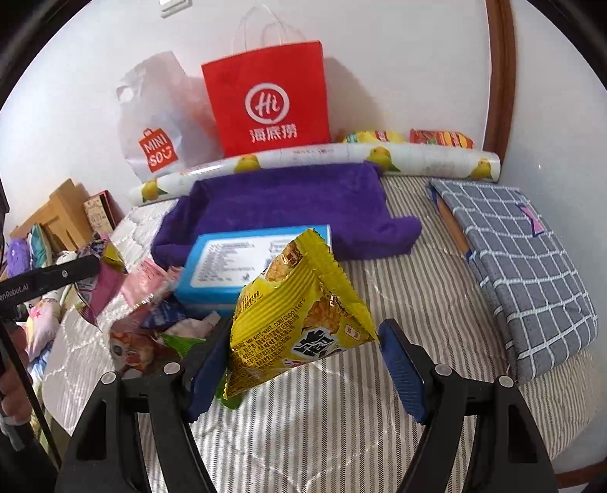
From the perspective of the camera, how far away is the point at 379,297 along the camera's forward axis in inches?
9.59

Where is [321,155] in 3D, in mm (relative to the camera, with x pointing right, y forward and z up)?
(32, 409, 166)

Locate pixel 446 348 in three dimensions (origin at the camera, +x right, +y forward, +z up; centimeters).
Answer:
(14.2, 18.7, -9.9)

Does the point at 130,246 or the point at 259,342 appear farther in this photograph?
the point at 130,246

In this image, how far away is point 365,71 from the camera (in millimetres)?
422

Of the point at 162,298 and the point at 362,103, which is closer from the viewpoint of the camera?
the point at 162,298

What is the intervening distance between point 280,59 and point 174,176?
320 mm

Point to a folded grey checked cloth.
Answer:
[526, 259]

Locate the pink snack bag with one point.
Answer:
(100,283)

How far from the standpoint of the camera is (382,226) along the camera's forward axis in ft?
0.891

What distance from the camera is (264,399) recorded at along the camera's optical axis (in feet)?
0.584

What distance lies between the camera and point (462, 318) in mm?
208

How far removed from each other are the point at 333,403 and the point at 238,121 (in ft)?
1.581

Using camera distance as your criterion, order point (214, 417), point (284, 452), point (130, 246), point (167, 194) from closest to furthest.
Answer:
1. point (284, 452)
2. point (214, 417)
3. point (130, 246)
4. point (167, 194)

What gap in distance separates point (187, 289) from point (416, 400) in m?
0.212

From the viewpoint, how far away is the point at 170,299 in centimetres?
20.8

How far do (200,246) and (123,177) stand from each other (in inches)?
25.74

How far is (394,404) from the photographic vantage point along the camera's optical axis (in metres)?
0.159

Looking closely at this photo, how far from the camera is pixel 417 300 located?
23.4 cm

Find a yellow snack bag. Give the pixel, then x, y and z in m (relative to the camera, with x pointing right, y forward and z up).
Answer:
[296,306], at (-0.003, 0.080, -0.021)
